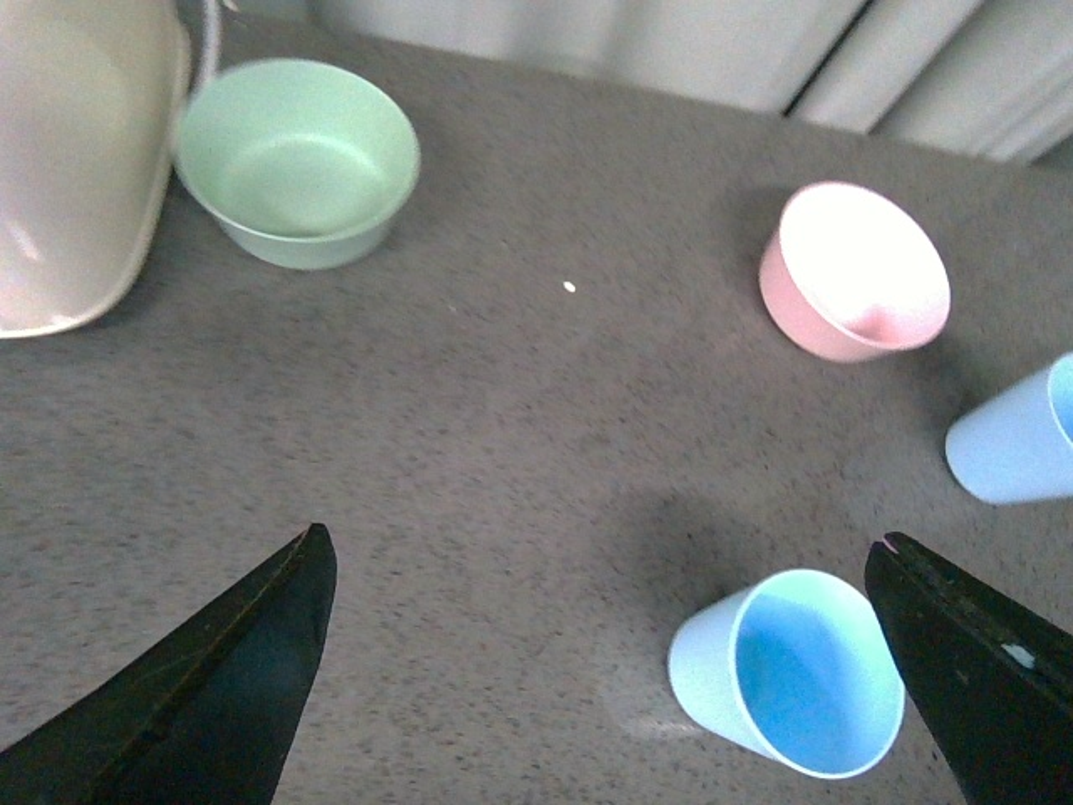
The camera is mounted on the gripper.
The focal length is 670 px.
[request] Quick one: depth of the pink bowl at (x=854, y=272) in inches? Reply in plain English.
[reply] 17.5 inches, roughly.
[request] What width must the gripper clear to close on the green bowl at (x=297, y=161) in inches? Reply in plain English.
[reply] I'd say 4.7 inches.
[request] Report the depth value at the green bowl at (x=297, y=161). I need it in inches. Reply in plain English.
[reply] 15.1 inches.
